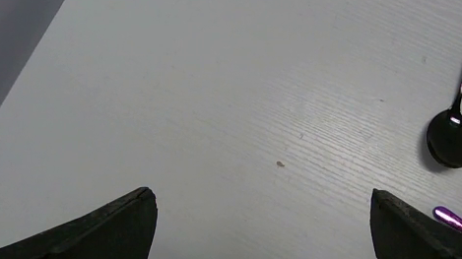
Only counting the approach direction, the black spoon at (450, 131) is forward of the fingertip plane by 13cm.
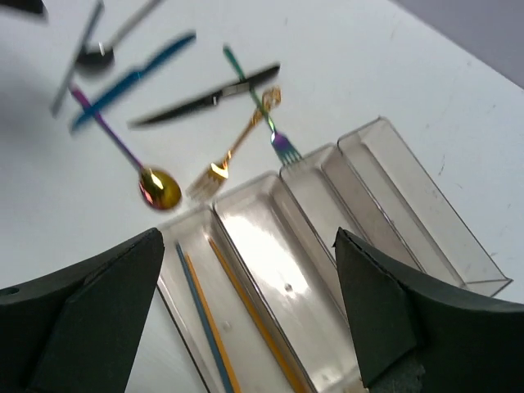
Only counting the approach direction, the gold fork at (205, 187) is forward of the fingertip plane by 17cm.
